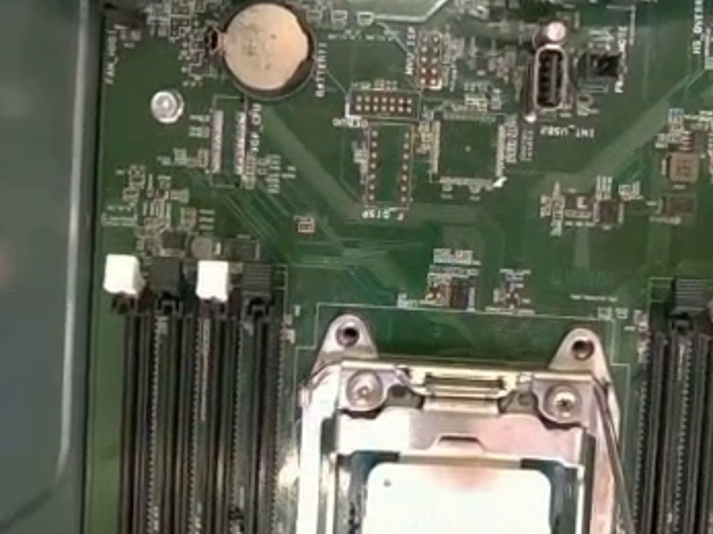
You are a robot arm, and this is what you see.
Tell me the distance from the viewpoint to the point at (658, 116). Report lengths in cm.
~19.0 centimetres
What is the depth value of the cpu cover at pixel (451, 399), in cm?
~18.9 centimetres
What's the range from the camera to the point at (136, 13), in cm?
~19.8 centimetres
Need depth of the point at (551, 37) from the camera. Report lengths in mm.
~180 millimetres
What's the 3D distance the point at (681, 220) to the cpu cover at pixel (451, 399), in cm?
~6.9 centimetres
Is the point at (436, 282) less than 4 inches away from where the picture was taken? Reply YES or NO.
NO
